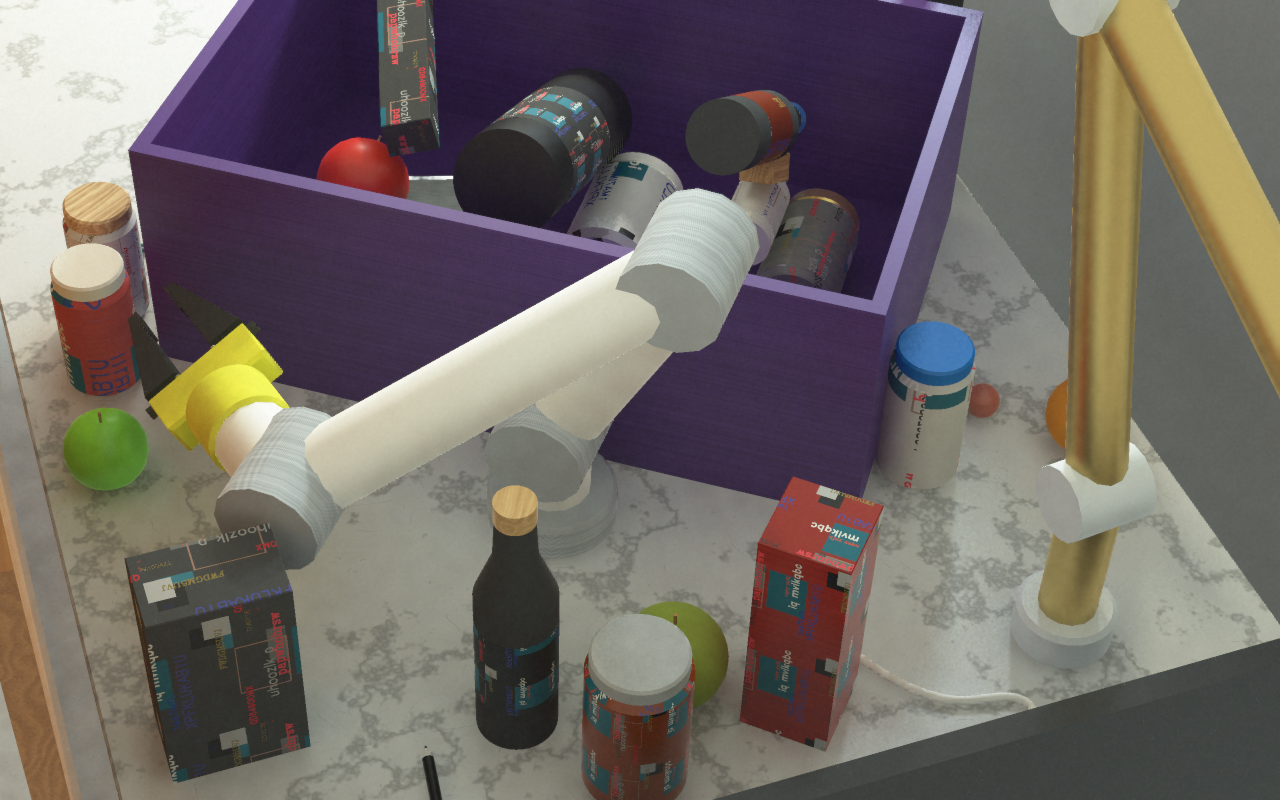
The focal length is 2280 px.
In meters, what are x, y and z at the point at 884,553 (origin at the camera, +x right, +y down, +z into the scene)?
(0.192, 0.120, 1.791)

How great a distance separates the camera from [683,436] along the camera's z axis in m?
1.809

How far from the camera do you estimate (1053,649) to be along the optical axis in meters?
1.698

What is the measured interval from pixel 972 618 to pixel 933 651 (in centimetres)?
4.7

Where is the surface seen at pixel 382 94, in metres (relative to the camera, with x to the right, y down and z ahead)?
(-0.214, -0.254, 1.899)

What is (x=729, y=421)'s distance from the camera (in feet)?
5.847

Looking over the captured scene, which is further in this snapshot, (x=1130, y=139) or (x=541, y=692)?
(x=541, y=692)

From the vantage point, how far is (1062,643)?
5.549ft

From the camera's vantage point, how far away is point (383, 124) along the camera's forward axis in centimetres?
187.8

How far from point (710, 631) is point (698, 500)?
0.202 m

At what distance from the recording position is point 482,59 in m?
2.111

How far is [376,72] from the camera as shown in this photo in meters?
2.158

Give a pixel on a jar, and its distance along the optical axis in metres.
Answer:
[814, 241], 1.940 metres

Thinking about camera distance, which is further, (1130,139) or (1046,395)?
(1046,395)

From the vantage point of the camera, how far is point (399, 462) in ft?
5.181

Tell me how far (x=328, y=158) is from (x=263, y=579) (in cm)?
49.9

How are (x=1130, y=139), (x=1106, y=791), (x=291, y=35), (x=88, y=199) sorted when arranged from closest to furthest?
(x=1130, y=139) → (x=1106, y=791) → (x=88, y=199) → (x=291, y=35)

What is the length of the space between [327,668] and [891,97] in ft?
2.368
